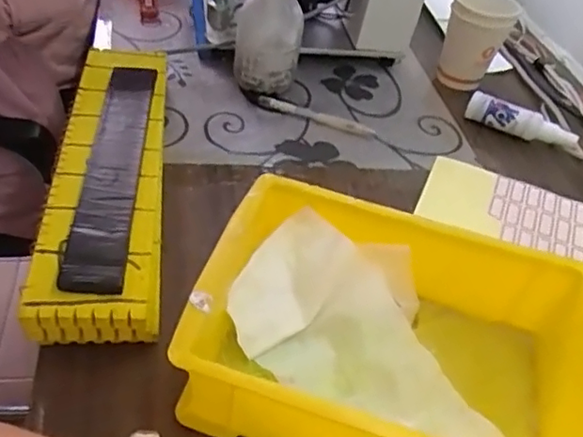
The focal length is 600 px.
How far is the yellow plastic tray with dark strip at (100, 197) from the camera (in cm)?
51.2
